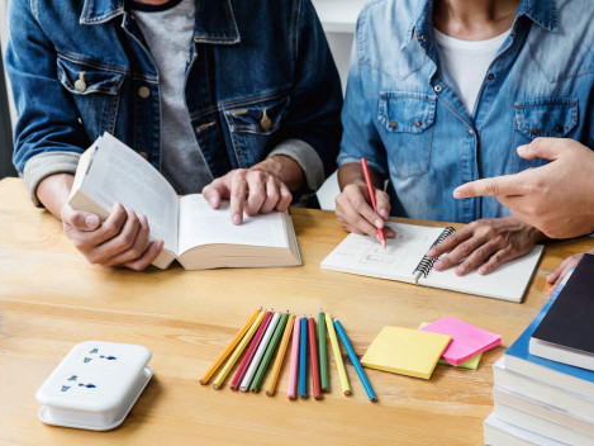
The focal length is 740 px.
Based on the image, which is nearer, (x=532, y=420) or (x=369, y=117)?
(x=532, y=420)

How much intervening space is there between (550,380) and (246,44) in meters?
1.12

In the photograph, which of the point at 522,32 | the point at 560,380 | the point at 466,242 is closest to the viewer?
the point at 560,380

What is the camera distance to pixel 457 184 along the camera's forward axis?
1611 millimetres

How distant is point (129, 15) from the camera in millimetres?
1580

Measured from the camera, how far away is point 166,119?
5.54 ft

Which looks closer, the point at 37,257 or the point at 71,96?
the point at 37,257

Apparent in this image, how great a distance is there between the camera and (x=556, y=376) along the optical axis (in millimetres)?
769

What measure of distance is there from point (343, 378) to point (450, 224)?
55 centimetres

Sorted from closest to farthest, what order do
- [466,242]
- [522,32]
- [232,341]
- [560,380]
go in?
[560,380] → [232,341] → [466,242] → [522,32]

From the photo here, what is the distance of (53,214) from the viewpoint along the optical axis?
146 cm

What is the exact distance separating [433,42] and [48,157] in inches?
32.5

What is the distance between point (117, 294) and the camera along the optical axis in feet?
3.89

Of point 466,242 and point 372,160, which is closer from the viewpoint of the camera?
point 466,242

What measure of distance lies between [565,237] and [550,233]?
4 centimetres

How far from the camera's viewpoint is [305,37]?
173cm

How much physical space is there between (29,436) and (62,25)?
988 mm

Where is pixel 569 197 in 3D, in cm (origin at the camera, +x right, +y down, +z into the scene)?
(39, -4, 107)

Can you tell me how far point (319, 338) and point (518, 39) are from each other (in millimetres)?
812

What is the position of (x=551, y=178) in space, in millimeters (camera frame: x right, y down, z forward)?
(366, -65, 1066)

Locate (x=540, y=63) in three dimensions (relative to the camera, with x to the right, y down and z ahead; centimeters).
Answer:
(49, -32, 149)

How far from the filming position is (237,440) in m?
0.86

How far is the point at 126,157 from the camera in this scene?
1385 millimetres
